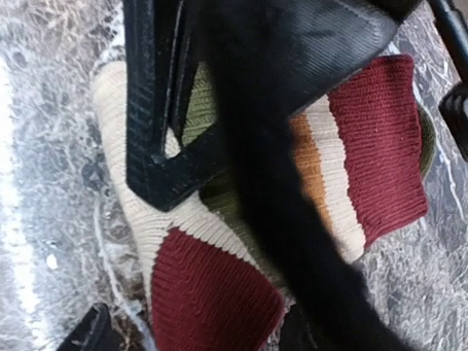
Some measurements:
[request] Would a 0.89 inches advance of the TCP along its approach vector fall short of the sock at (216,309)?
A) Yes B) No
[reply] B)
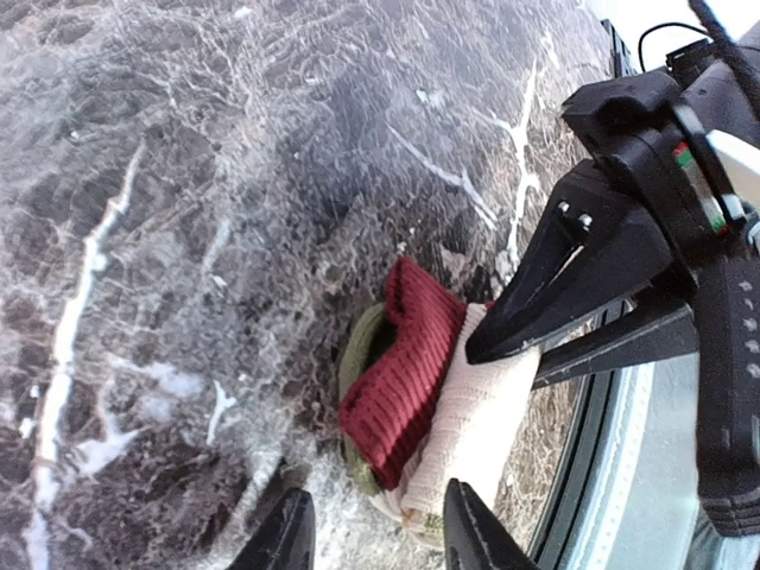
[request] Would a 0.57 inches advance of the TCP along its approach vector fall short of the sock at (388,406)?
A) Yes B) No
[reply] A)
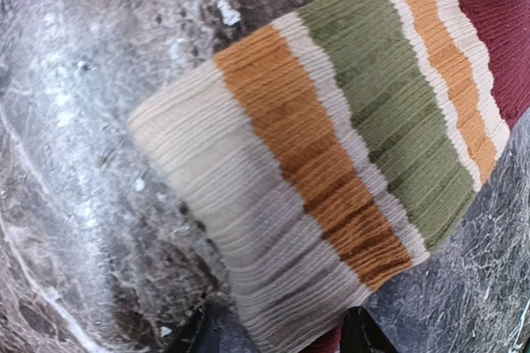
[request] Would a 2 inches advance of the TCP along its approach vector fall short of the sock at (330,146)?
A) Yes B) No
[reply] B)
